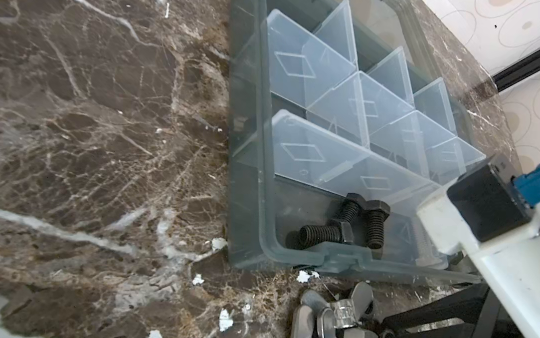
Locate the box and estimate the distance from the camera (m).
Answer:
[247, 197], 0.175 m

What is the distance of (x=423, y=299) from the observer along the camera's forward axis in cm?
29.0

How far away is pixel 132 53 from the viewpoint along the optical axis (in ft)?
0.68

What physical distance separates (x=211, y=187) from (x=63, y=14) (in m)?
0.11

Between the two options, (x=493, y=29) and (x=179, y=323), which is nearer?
(x=179, y=323)

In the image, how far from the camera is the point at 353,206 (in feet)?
0.83

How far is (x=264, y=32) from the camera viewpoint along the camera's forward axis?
0.675 ft

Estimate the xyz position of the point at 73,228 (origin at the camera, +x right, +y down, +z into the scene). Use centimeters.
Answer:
(-8.6, 2.5, 15.3)

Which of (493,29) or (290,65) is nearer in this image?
(290,65)

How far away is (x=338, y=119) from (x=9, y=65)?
18.4 cm

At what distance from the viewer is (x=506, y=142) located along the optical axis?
64.3 cm

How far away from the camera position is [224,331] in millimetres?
173

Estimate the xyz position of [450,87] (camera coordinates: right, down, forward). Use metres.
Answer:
(0.292, -0.122, 0.538)

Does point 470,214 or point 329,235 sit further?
point 329,235

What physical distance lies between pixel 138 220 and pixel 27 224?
0.04m

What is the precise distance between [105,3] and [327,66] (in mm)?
137

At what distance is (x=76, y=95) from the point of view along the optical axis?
0.582 feet

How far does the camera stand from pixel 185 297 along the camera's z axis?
16.9cm
